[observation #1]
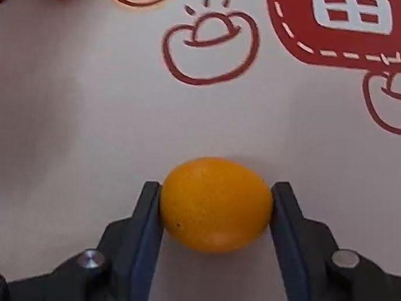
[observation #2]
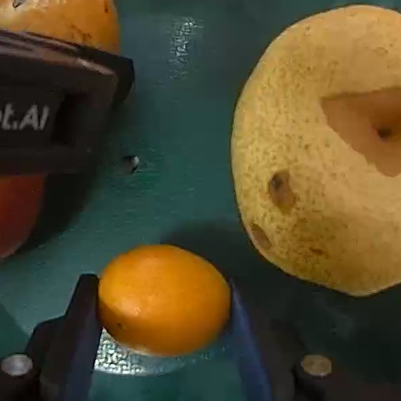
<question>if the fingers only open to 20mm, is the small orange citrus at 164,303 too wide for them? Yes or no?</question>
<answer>Yes.</answer>
